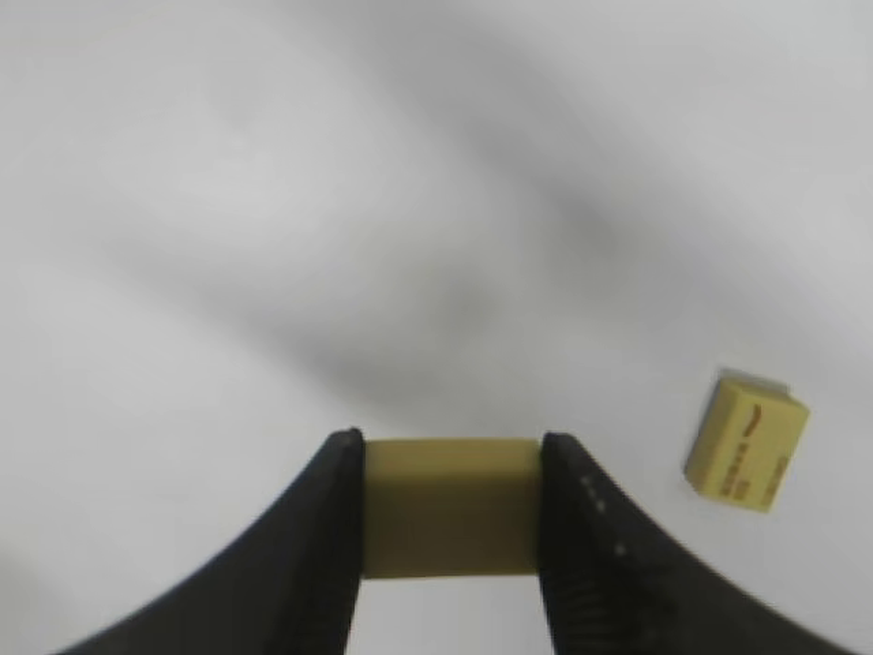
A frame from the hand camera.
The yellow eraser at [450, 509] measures 28 mm across.
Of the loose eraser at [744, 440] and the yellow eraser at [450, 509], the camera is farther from the loose eraser.
